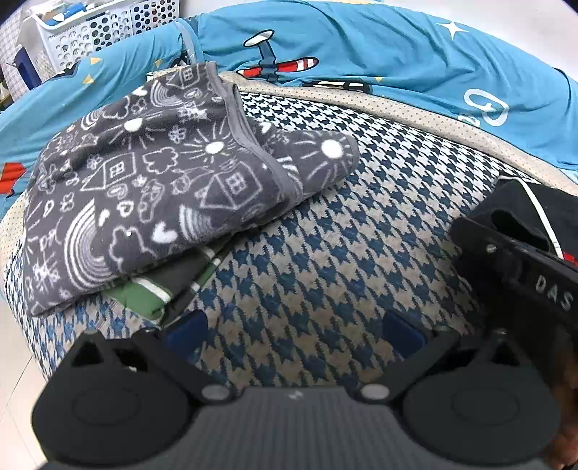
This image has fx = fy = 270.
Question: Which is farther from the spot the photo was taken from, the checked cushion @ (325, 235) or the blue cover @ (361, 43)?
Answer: blue cover

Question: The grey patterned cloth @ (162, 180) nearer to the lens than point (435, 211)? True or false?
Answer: true

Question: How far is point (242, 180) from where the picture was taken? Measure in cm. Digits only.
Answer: 15.7

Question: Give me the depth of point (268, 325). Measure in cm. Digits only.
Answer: 18.3

